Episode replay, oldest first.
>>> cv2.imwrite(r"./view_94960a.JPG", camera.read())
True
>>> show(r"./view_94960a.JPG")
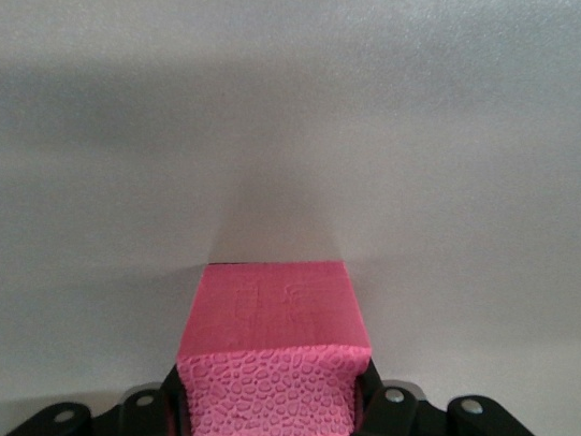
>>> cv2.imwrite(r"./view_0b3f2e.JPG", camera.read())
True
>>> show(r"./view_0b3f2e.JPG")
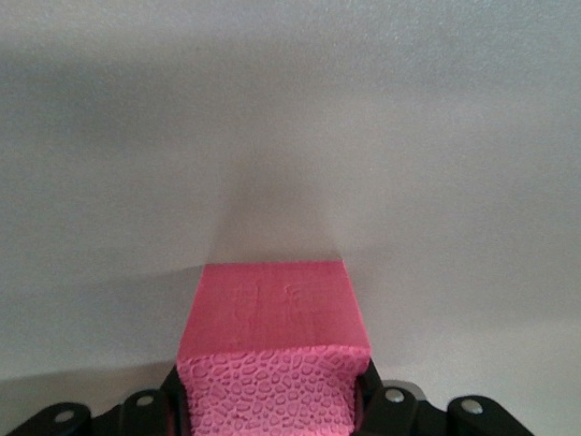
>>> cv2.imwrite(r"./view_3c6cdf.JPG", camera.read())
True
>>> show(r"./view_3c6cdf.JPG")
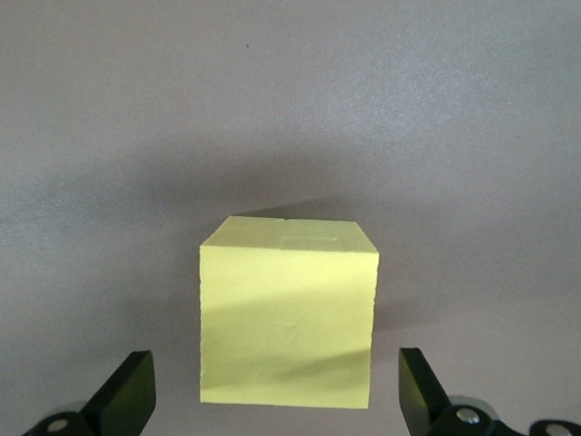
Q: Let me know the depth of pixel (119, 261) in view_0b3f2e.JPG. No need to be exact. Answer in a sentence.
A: Pixel (119, 261) in view_0b3f2e.JPG sits about 0.17 meters away.
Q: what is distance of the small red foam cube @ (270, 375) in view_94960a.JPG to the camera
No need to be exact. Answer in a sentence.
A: I'd say 0.12 meters.
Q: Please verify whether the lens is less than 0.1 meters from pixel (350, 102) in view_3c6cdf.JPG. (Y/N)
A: N.
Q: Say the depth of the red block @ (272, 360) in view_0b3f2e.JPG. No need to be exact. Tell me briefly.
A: Looks like 0.12 meters.
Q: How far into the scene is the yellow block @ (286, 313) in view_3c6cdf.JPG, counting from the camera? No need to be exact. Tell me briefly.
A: Depth: 0.15 meters.
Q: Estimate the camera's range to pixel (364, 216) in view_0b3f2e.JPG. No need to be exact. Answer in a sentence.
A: Its depth is about 0.17 meters.
